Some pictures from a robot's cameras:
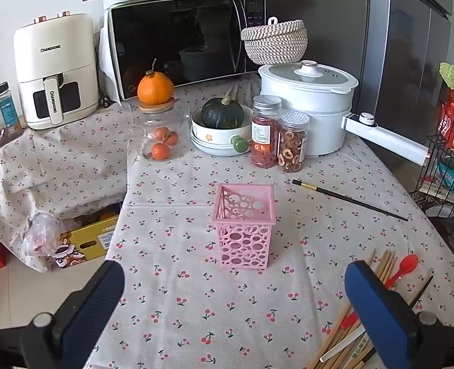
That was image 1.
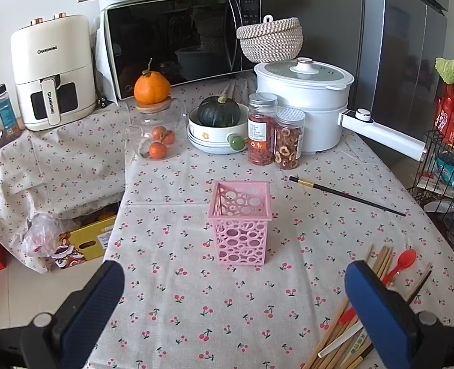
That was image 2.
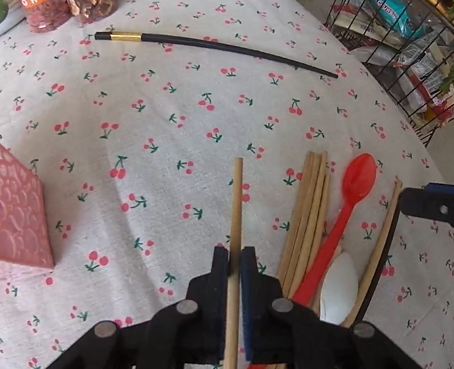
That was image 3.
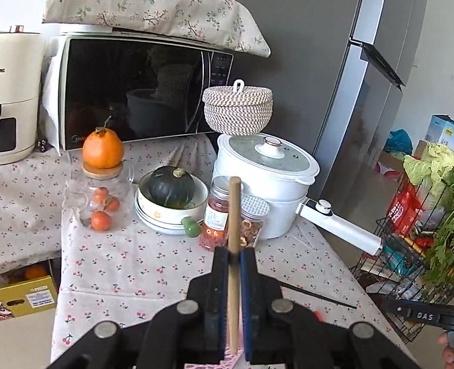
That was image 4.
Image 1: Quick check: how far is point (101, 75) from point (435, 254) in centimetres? About 88.4 cm
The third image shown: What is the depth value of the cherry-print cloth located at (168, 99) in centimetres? About 20.0 cm
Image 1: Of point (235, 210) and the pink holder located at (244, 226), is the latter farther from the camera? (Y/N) N
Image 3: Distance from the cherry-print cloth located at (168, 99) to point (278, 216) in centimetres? About 12.4 cm
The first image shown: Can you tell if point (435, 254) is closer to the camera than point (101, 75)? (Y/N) Y
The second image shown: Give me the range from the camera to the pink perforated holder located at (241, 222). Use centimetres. About 31.7 cm
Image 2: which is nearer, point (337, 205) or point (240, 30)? Point (337, 205)
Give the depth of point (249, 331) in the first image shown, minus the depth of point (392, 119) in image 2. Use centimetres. -51.7 cm
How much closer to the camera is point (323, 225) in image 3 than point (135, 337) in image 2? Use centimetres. 10.0 cm
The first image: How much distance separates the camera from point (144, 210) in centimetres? About 46.5 cm
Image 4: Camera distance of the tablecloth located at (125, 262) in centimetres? About 43.9 cm
